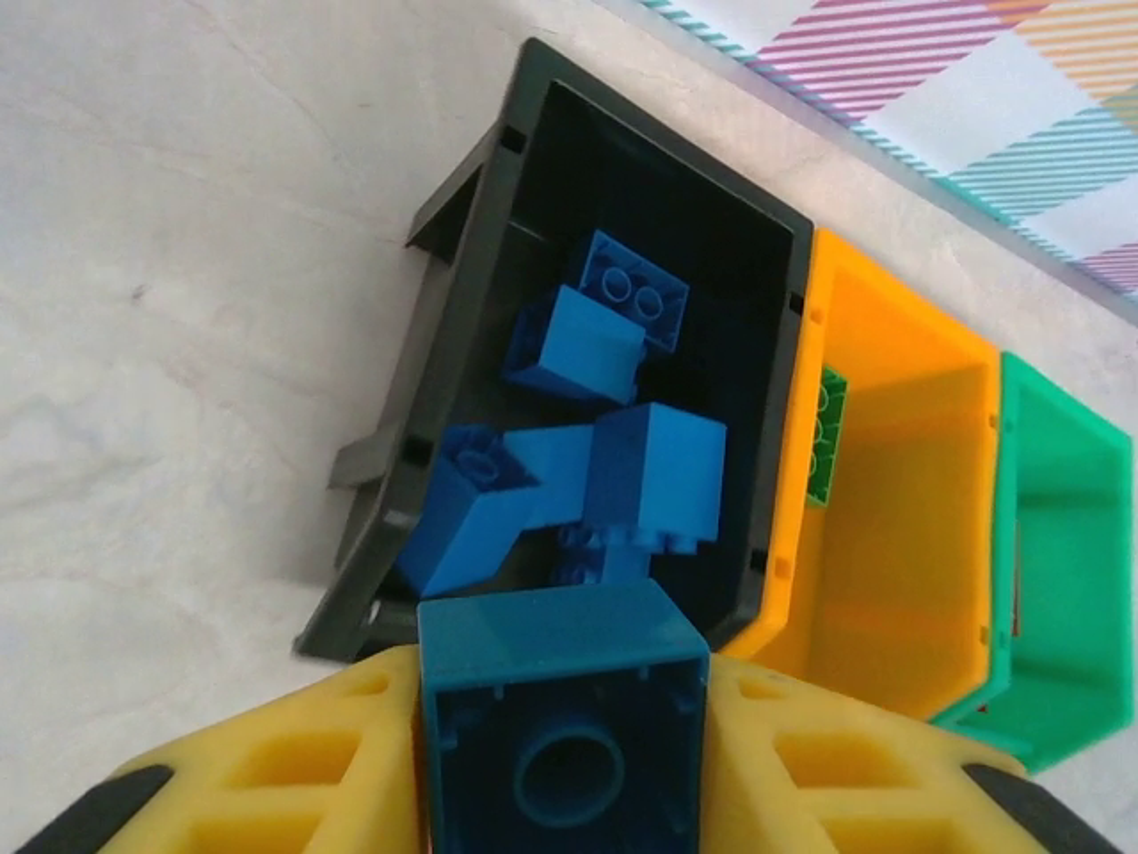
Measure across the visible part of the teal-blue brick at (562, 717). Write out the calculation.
Actual size ≈ 3.0 cm
Edge pixels: (424, 717), (703, 717)
Apparent size = 703 - 424 = 279 px
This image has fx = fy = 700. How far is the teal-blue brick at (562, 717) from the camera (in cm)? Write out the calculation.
Depth = focal length · actual size / apparent size = 700 · 3.0 / 279 = 7.5 cm
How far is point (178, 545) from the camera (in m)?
0.205
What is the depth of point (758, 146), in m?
0.357
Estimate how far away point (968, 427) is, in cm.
29.1
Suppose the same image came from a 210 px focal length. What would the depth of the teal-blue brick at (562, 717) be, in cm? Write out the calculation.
Depth = focal length · actual size / apparent size = 210 · 3.0 / 279 = 2.3 cm
